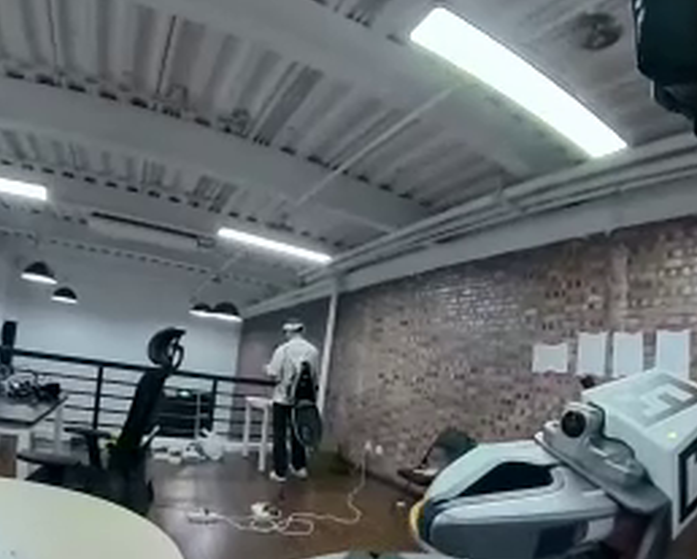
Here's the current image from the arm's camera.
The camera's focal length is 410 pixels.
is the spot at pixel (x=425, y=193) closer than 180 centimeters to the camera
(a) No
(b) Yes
a
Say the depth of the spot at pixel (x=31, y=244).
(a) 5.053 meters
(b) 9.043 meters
a
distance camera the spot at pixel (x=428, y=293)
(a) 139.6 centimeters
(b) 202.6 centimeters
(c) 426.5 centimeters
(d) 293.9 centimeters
c
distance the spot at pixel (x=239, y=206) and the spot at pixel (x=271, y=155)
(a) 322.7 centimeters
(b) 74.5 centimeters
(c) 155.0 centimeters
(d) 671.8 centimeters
c
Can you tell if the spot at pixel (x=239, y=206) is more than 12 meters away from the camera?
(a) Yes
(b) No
b
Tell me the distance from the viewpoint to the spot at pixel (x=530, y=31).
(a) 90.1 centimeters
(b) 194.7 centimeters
b
